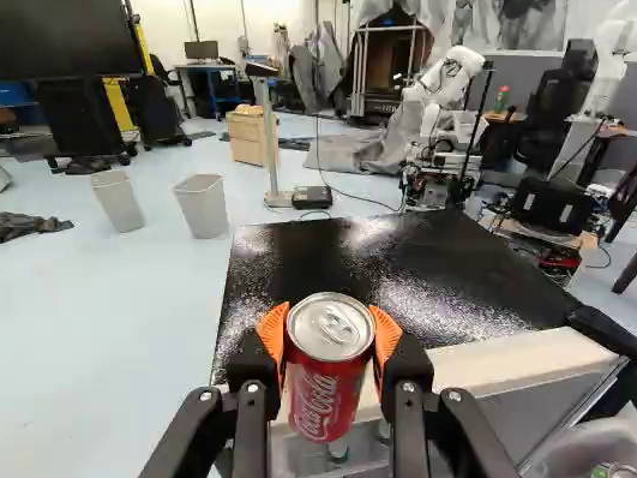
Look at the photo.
<question>For pixel <380, 78> and pixel <314, 88>, which is farther from the camera?</question>
<answer>As for pixel <380, 78> and pixel <314, 88>, the farther away is pixel <314, 88>.</answer>
<question>nearer the camera? pixel <284, 126> or pixel <224, 155></question>
<answer>Looking at pixel <284, 126> and pixel <224, 155>, the camera sits closer to pixel <224, 155>.</answer>
<question>What depth would a depth sensor at the camera report for pixel <298, 34>?</question>
<answer>The z-distance from the camera to pixel <298, 34> is 24.6 feet.</answer>
<question>distance from camera to pixel <541, 37>?</question>
<answer>Pixel <541, 37> is at a depth of 10.5 feet.</answer>
<question>distance from camera to pixel <233, 190>?</question>
<answer>In this image, the depth of pixel <233, 190> is roughly 9.8 feet.</answer>
